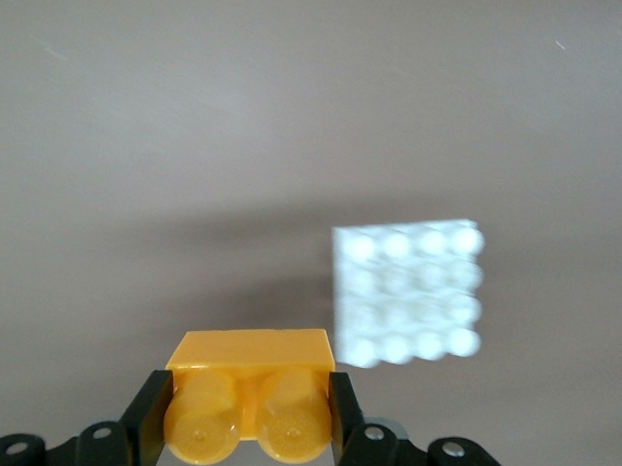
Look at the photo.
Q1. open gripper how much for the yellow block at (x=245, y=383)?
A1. About 52 mm, judging by the image.

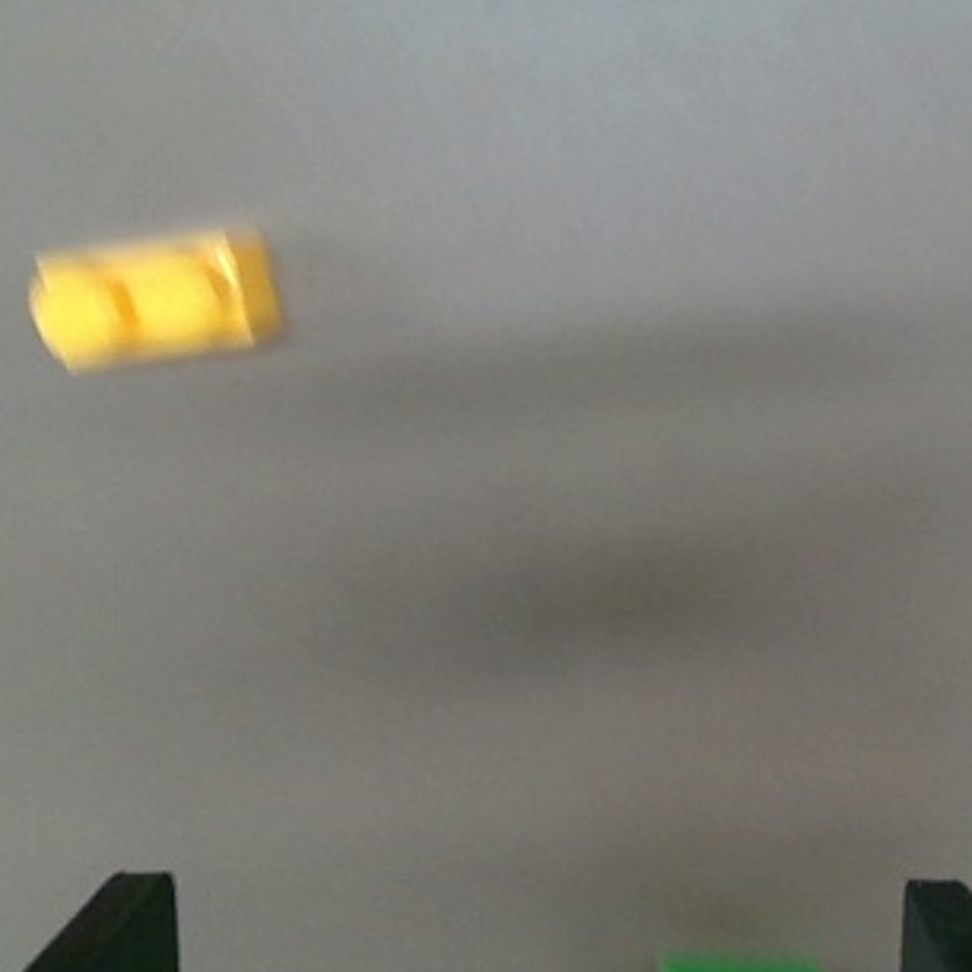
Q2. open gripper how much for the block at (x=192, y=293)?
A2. About 37 mm, judging by the image.

